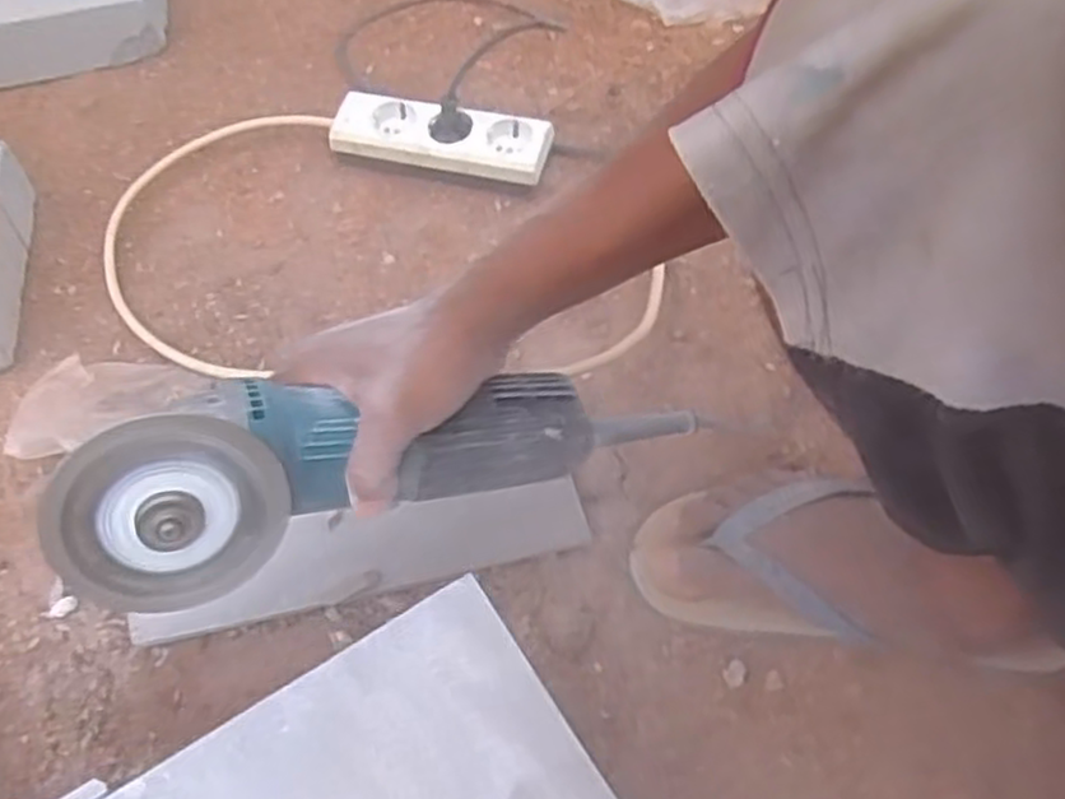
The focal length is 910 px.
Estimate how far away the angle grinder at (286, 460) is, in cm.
45.9
